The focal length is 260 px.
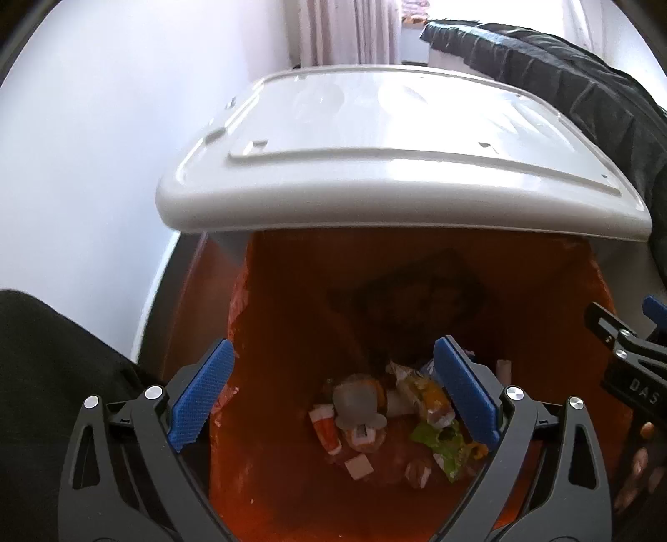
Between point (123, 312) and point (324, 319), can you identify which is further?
point (123, 312)

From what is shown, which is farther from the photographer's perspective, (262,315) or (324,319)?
(324,319)

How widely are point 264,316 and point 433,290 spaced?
0.168 meters

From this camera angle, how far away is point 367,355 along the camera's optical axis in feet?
1.248

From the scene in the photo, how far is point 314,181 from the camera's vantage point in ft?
0.548

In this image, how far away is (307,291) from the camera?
0.839ft

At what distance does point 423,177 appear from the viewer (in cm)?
16.5

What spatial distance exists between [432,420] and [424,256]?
261 mm

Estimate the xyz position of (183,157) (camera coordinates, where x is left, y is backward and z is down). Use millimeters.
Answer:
(163, -219, -122)

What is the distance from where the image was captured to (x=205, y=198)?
0.171m

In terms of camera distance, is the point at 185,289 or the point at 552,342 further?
the point at 185,289

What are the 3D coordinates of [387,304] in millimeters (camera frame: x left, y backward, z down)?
(-56, -275, 35)

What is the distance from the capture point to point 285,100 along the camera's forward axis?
11.73 inches

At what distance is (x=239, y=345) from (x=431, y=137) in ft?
0.800

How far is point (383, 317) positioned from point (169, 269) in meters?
0.501

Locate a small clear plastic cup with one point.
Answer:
(359,405)

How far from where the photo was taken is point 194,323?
0.505m

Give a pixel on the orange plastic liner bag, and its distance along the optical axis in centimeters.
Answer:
(292,317), 25.7 centimeters

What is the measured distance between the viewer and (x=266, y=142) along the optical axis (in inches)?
8.56
